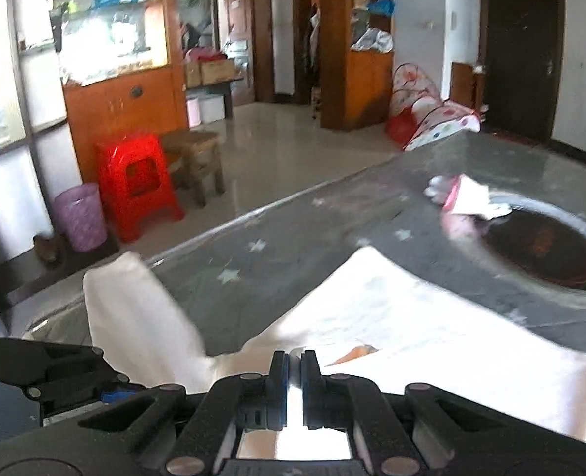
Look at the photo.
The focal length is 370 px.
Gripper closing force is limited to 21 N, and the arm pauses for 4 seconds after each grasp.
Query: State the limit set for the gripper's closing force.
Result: The gripper's closing force is limited to 21 N.
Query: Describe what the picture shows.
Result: A black gripper is positioned over white fabric on a dark table, with a room of stools and wooden furniture in the background.
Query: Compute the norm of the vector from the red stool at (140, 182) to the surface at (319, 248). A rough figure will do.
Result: 1.6 m
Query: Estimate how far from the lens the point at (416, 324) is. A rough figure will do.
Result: 0.3 m
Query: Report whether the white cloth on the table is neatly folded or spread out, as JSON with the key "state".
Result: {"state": "spread out"}
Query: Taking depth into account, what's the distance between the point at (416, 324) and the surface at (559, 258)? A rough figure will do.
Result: 0.3 m
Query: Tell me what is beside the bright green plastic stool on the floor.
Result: The stool is red; a purplish bin is beside it.
